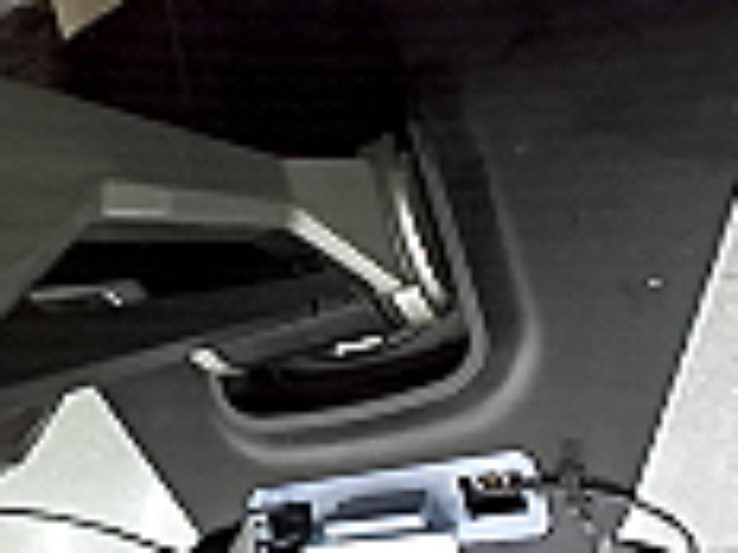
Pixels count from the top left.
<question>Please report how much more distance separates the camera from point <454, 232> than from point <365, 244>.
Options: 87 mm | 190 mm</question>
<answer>87 mm</answer>
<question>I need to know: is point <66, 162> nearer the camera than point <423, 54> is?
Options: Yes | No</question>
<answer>Yes</answer>
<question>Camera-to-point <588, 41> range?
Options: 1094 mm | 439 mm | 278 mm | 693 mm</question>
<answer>439 mm</answer>
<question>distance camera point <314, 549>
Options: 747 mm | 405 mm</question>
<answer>405 mm</answer>
